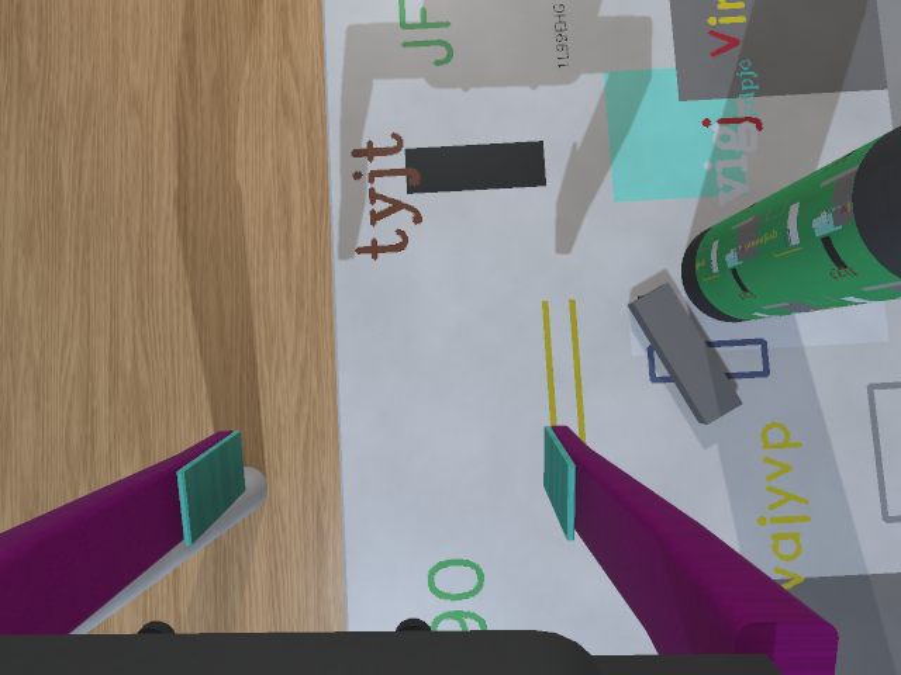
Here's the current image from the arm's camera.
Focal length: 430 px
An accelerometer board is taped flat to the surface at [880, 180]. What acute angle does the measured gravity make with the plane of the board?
0 deg

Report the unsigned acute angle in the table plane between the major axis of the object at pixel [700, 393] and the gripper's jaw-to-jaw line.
61 deg

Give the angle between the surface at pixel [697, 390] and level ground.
1 deg

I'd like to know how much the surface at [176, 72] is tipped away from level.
0 deg

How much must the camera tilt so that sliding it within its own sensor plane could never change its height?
4 deg

